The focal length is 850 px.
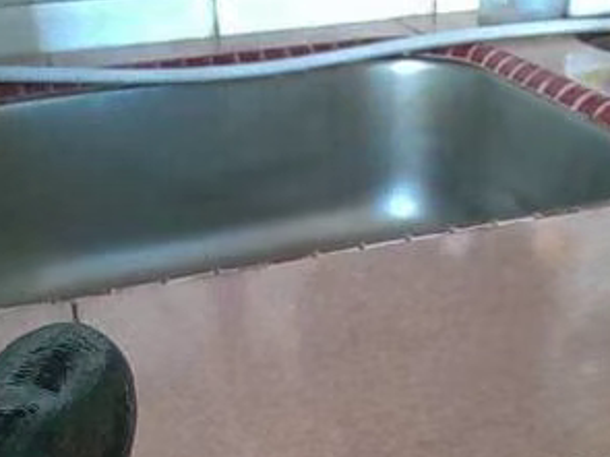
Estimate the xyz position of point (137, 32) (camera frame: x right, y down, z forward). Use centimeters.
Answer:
(-12.9, -15.0, 66.7)

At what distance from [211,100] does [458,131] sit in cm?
18.2

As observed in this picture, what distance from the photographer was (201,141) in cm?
62.2

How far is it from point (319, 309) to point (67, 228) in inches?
14.59

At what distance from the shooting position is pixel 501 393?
23.4 centimetres

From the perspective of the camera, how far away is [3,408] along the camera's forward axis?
7.6 centimetres

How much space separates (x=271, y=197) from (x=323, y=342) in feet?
1.305

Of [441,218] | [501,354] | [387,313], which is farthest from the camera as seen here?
[441,218]

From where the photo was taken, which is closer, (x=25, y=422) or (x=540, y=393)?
(x=25, y=422)

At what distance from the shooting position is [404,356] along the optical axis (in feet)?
0.833

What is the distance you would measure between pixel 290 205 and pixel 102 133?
0.502 feet

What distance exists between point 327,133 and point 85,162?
180mm

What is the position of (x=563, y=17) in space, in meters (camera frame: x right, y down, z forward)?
(0.203, -0.165, 0.664)

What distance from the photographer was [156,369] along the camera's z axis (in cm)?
25.6

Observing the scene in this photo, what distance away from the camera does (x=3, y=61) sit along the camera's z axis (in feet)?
2.082

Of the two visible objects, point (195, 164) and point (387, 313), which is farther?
point (195, 164)

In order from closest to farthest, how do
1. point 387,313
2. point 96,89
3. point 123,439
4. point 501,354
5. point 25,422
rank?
point 25,422
point 123,439
point 501,354
point 387,313
point 96,89

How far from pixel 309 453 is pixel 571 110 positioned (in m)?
0.362

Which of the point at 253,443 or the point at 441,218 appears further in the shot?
the point at 441,218

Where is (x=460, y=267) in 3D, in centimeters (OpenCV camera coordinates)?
(5.7, 1.4, 30.4)

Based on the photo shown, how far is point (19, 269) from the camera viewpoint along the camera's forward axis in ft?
1.934

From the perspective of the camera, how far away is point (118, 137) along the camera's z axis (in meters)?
0.601

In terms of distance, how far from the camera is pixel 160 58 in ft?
2.040
